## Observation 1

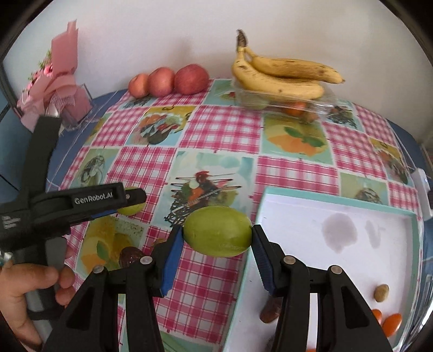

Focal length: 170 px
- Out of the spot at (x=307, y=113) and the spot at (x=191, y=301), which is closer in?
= spot at (x=191, y=301)
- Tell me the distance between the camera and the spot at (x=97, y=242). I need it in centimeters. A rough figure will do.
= 19
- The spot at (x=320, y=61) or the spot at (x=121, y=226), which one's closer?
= spot at (x=121, y=226)
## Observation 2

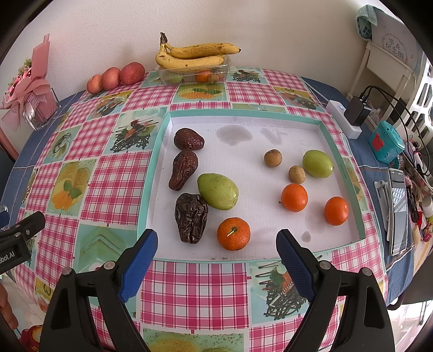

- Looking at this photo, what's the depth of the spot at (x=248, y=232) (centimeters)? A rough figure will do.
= 16
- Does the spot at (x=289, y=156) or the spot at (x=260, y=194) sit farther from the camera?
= spot at (x=289, y=156)
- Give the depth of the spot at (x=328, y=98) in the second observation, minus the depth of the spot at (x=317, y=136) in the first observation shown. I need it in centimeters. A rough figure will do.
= 14
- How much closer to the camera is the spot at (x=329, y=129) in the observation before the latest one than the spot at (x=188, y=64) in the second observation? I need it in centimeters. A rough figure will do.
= 7
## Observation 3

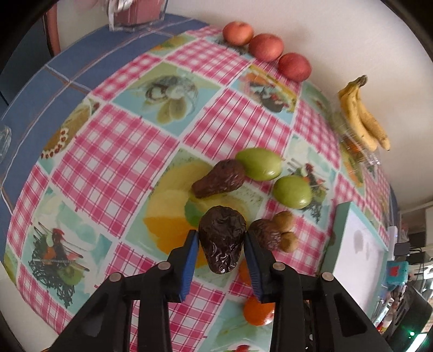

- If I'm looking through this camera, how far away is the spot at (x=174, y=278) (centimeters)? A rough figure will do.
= 7
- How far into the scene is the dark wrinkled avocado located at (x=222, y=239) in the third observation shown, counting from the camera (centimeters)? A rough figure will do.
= 11
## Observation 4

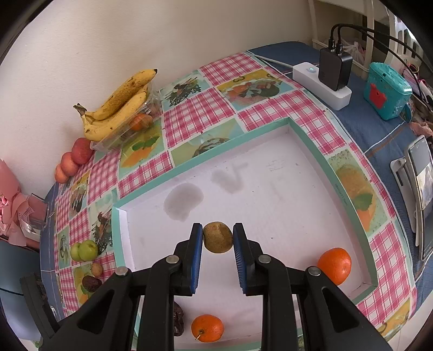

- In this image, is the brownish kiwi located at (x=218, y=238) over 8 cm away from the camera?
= yes
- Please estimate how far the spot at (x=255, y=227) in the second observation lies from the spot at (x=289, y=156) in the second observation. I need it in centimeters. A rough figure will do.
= 13
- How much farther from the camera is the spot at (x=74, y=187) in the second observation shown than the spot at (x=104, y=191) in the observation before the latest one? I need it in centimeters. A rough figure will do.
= 8
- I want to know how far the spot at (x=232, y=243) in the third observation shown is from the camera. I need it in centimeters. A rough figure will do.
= 11
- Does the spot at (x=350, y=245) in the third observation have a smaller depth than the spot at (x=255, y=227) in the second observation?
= no
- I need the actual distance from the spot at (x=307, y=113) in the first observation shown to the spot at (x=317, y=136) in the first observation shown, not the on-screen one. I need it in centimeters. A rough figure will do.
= 4
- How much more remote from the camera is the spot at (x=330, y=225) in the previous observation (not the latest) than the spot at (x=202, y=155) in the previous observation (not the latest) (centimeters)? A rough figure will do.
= 4
